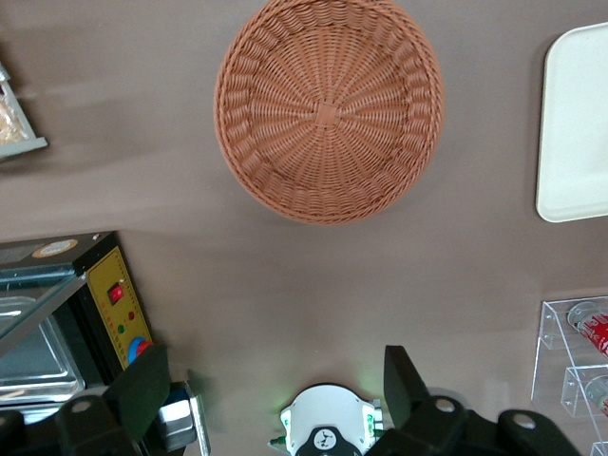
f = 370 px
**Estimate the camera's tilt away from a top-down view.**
About 22 deg.

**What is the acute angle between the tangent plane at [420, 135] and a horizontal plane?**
About 61 deg.

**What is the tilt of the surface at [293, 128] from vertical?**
About 88 deg.

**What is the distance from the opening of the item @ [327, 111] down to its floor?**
About 1.8 inches.

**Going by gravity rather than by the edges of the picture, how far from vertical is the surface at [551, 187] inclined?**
About 90 deg.

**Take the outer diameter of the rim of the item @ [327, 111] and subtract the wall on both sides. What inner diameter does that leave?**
About 10.8 inches.

